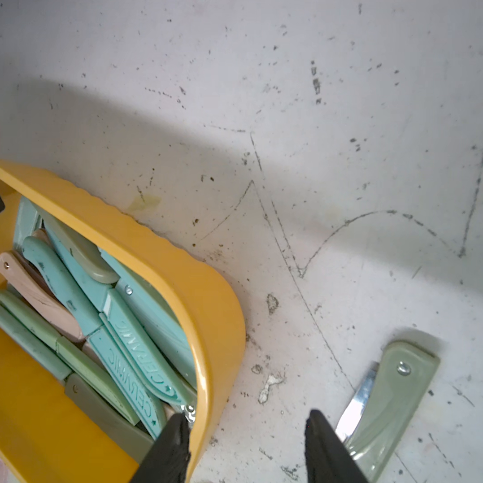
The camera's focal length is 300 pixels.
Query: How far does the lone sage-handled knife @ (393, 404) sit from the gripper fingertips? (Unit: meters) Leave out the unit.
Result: 0.086
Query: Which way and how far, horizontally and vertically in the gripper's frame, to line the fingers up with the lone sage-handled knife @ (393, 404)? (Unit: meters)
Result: right by 0.070, down by 0.032
